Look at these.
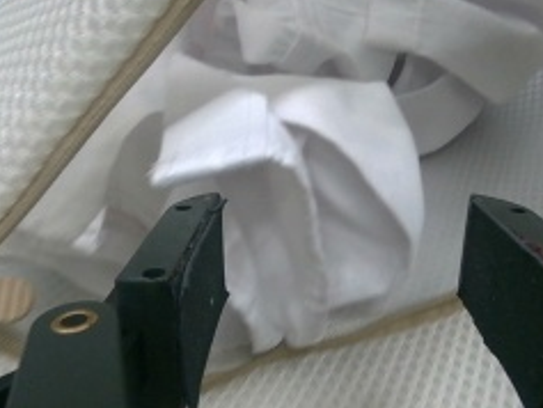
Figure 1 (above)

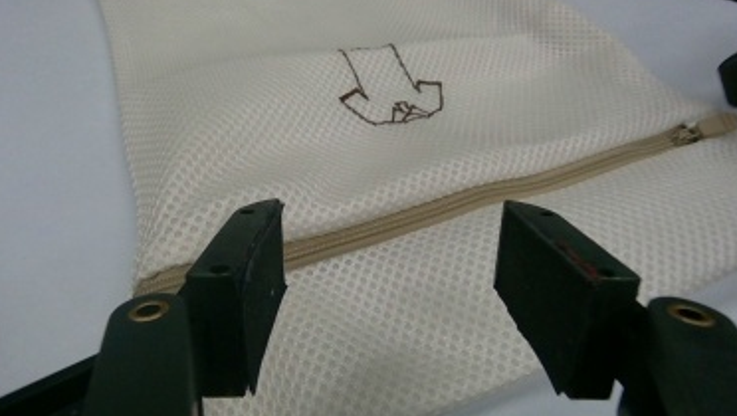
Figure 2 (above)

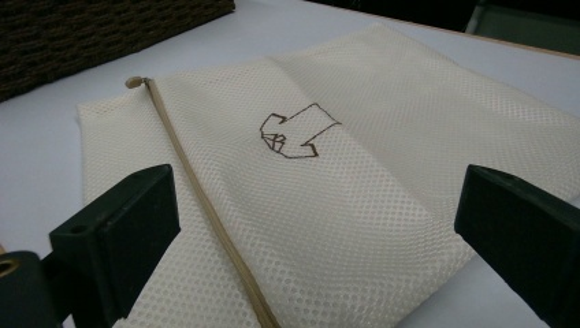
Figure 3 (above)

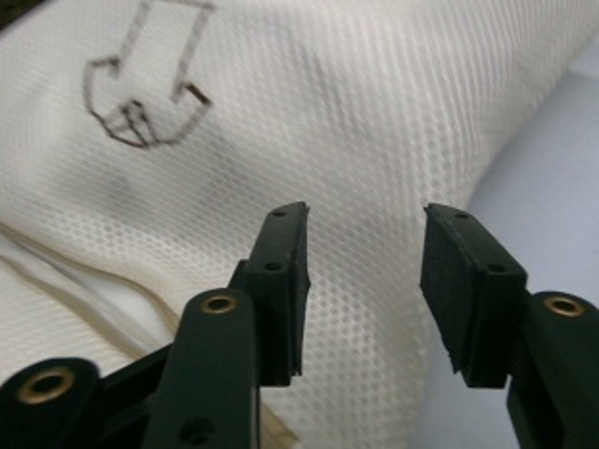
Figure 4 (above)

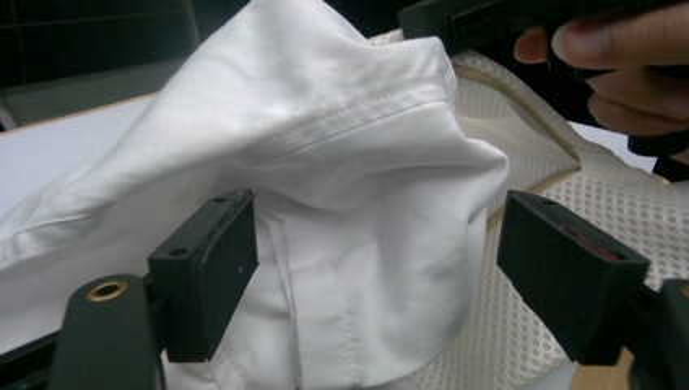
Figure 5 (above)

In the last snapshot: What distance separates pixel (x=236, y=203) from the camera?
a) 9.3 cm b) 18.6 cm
a)
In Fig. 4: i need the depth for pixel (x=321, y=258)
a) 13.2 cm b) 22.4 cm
a)
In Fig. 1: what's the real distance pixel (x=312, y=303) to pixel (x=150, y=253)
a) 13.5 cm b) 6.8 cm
b)
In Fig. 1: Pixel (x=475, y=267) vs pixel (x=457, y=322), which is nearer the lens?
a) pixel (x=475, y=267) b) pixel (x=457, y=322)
a)
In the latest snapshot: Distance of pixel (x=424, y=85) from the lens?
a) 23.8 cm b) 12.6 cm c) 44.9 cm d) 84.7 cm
b)
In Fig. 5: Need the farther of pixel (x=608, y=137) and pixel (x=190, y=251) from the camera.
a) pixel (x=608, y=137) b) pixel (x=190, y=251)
a)
